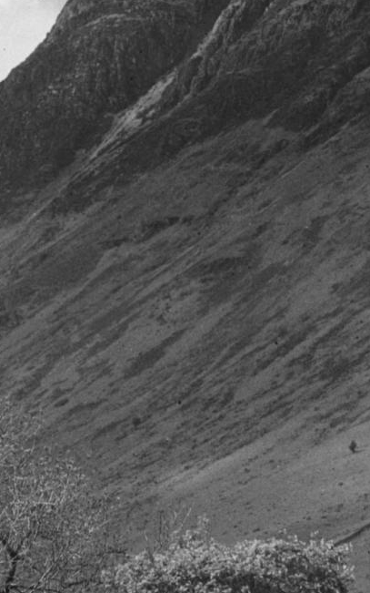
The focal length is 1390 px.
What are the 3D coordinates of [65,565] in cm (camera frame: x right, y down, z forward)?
(-392, 879, 4627)

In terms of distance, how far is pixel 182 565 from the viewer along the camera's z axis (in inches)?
2655

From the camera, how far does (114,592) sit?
54827mm

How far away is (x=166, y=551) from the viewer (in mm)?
74545

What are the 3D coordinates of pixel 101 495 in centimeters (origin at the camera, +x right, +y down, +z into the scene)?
(-343, 812, 5735)

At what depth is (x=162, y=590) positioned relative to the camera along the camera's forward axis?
6659 centimetres

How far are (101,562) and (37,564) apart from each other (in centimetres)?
515

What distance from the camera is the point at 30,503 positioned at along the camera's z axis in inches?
1809

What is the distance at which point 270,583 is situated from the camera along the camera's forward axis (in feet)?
222

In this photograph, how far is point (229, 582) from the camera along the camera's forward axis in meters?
66.6

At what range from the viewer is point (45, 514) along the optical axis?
46.5 meters

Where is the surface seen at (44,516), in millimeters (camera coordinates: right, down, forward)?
(-4668, 7277, 46481)

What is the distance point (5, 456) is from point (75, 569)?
4.51 metres

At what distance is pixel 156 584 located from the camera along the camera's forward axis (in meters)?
66.7
